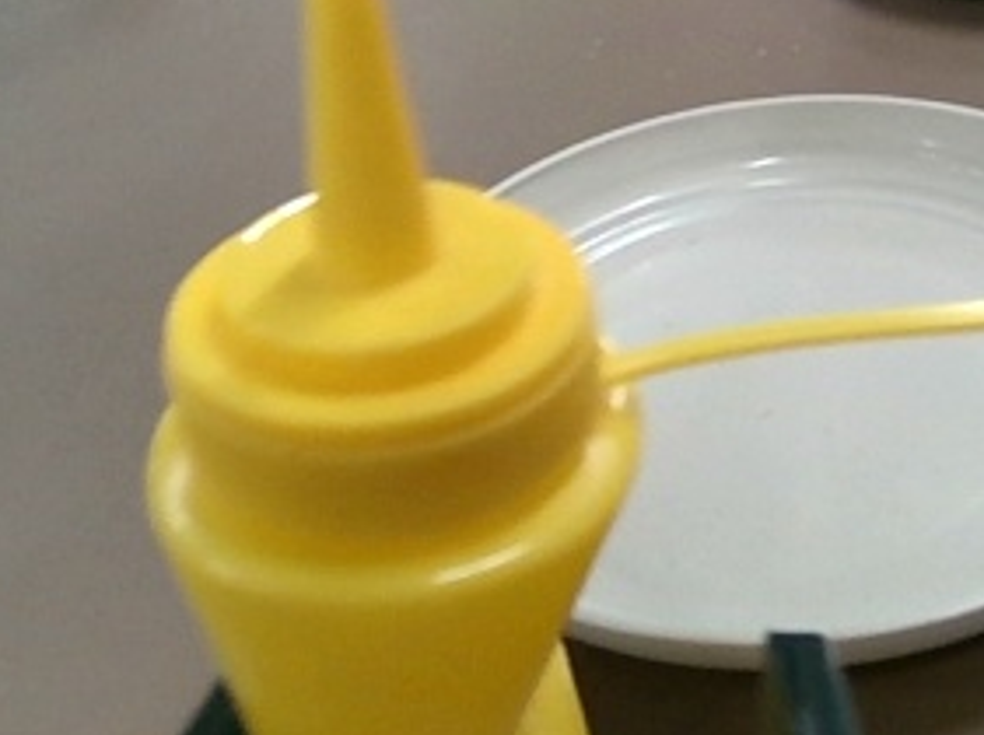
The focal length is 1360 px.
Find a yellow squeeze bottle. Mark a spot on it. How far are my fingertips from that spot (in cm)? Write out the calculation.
Where the fingertips would meet: pixel (546, 698), depth ≈ 16.4 cm
Yellow squeeze bottle: pixel (397, 442), depth ≈ 9.3 cm
Forward = object depth − fingertip depth = 9.3 − 16.4 = -7.1 cm
Right of the fingertips ≈ -0.5 cm
Down from the fingertips ≈ -4.3 cm
Total distance = √(forward² + right² + down²) = √((-7.1)² + (-0.5)² + (-4.3)²) = 8.3 cm
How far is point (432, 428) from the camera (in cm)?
9.3
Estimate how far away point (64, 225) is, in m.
0.440
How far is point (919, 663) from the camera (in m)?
0.252
